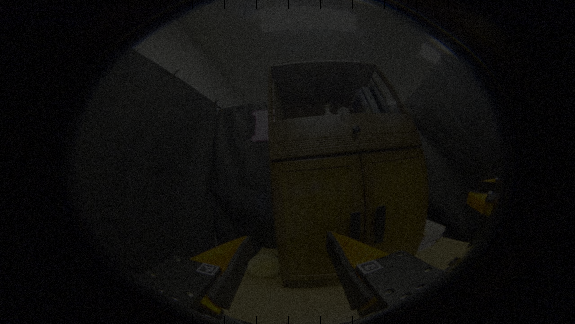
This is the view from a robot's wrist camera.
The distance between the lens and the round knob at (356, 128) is 39.9 cm.
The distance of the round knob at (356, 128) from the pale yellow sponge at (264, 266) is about 76.0 cm.
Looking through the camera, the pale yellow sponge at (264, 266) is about 51.2 cm away.
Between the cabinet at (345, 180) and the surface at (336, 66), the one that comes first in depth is the cabinet at (345, 180).
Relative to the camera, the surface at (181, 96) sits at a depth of 69.7 cm.
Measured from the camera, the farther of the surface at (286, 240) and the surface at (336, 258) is the surface at (286, 240).
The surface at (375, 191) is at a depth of 35.4 cm.
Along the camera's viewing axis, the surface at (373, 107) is 56.7 cm out.
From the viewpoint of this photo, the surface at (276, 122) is 47.7 cm away.
